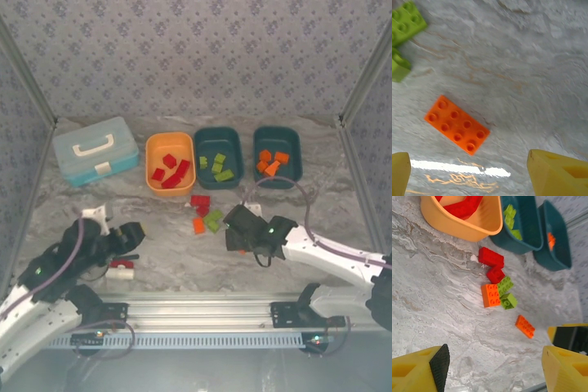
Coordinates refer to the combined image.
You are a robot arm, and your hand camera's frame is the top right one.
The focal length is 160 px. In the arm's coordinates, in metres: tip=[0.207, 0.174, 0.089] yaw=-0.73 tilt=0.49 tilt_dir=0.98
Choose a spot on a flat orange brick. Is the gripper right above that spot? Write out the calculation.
Flat orange brick: at (457, 130)
Going straight down, the gripper lands at: (473, 136)
Gap right in the image ≈ -0.017 m
Gap up in the image ≈ 0.007 m
Image right, in the arm's axes = (cos(yaw), sin(yaw)) = (cos(-0.73), sin(-0.73)) = (0.745, -0.667)
Image up, in the arm's axes = (-sin(yaw), cos(yaw)) = (0.667, 0.745)
Move = gap right × image right + gap up × image up = -0.017 × (0.745, -0.667) + 0.007 × (0.667, 0.745) = (-0.008, 0.017) m
Target = tip + move = (0.207, 0.174) + (-0.008, 0.017) = (0.199, 0.191) m
Length of the move = √((-0.008)² + 0.017²) = 0.019 m
Lined up (within 0.02 m)? 0.019 < 0.02, so yes
